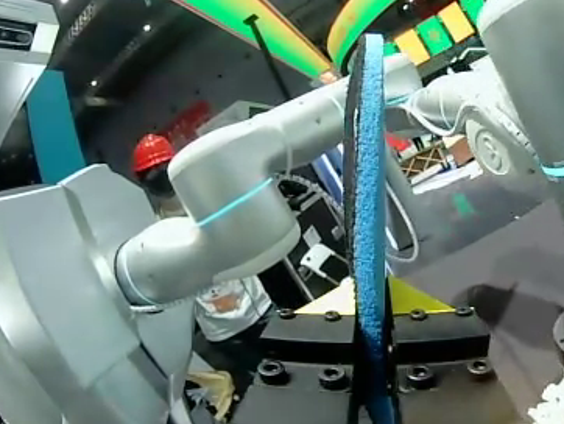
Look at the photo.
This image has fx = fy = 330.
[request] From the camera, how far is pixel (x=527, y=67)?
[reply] That's 12.8 cm.
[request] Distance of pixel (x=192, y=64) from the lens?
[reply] 734.9 cm from the camera.
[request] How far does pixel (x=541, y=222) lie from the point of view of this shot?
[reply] I'd estimate 72.5 cm.
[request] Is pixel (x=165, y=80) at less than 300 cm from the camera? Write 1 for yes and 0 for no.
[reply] 0
